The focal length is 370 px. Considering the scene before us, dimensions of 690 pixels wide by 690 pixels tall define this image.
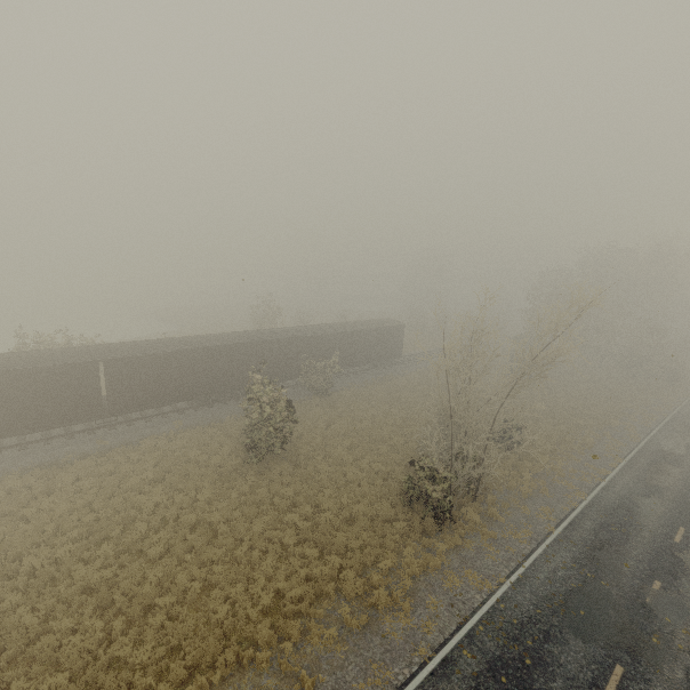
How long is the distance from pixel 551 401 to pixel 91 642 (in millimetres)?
34827

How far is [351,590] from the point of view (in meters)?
13.0

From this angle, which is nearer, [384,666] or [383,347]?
[384,666]

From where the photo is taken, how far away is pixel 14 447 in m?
19.9

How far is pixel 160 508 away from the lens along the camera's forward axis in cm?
1660

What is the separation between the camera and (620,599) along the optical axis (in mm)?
13480

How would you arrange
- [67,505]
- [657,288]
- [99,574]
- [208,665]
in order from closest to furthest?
[208,665] < [99,574] < [67,505] < [657,288]

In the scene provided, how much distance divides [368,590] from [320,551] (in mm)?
2767

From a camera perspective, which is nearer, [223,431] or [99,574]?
[99,574]

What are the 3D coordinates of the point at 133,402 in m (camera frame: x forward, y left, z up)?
(22.50, 13.07, -3.58)

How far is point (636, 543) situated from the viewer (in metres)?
16.4

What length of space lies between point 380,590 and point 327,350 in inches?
829

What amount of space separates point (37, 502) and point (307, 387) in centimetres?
1805

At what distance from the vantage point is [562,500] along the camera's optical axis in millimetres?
19473

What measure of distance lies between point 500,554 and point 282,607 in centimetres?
933

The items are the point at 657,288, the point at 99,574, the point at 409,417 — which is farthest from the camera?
the point at 657,288

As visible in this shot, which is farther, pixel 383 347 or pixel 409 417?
pixel 383 347

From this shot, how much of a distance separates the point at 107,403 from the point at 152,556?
10.9 meters

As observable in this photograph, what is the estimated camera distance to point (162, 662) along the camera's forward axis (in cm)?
1066

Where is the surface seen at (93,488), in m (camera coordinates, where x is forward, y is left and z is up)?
(18.18, 12.57, -7.17)

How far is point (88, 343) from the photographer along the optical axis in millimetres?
29152
